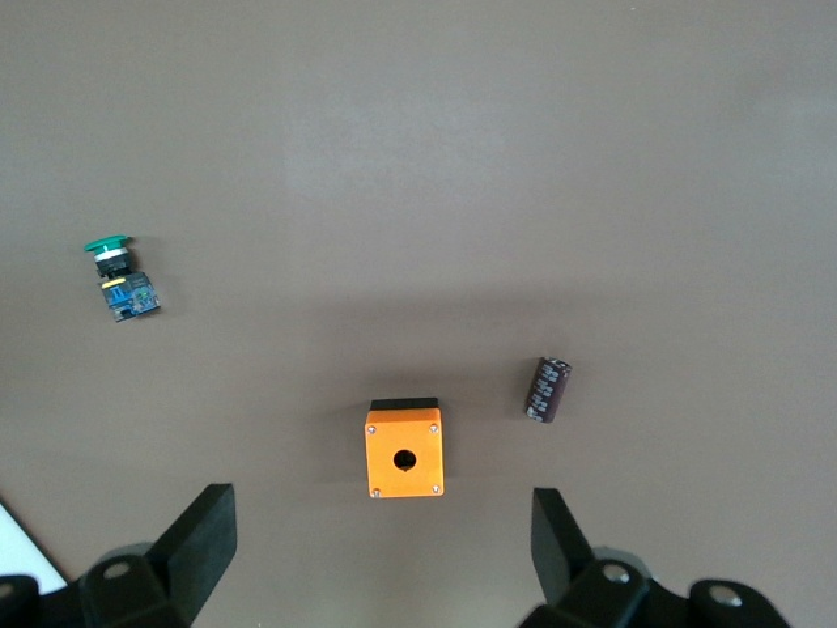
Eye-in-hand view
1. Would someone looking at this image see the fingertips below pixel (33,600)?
No.
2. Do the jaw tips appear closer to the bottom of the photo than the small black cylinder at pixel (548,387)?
Yes.
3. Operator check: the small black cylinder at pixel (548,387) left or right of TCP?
For the small black cylinder at pixel (548,387), it's right.
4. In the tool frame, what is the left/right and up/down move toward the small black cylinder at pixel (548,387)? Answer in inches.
The in-plane displacement from the gripper axis to the small black cylinder at pixel (548,387) amounts to 5.6 inches right and 2.1 inches down.
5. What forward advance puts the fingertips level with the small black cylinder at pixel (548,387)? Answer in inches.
Approximately 13.4 inches.
